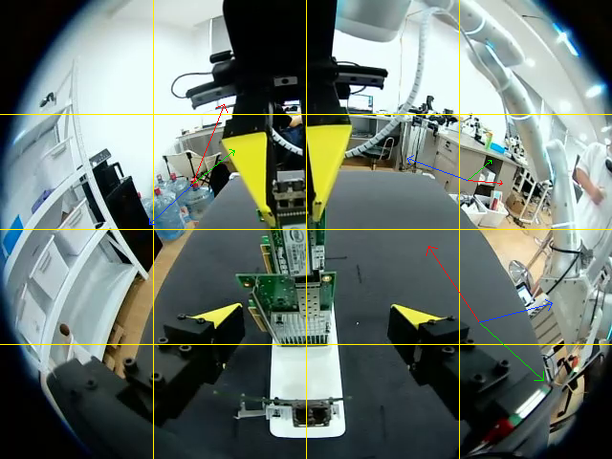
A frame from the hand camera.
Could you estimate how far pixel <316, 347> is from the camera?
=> 21.7 centimetres.
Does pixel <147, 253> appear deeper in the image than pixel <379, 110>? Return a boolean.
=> False
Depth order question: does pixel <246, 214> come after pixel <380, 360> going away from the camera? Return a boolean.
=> True
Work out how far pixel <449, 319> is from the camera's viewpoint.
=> 7.0 centimetres.
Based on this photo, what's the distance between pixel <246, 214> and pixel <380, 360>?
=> 39.4 centimetres.
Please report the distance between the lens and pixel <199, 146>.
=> 243.4 centimetres.
